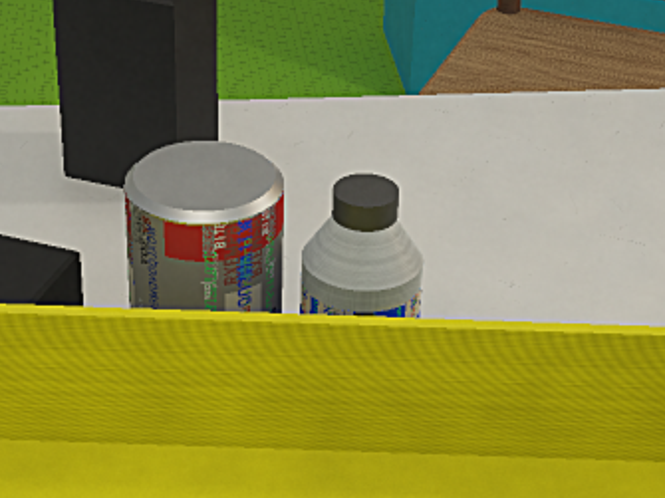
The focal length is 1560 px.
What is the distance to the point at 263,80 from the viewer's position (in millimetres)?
2715

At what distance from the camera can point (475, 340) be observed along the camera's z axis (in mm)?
688

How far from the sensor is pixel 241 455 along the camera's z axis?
71.8 centimetres

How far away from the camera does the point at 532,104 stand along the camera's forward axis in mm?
1036

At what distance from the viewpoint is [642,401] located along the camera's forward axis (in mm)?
705

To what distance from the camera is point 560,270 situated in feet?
2.838

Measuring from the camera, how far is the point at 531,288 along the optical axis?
2.785ft

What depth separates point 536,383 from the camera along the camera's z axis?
27.58 inches
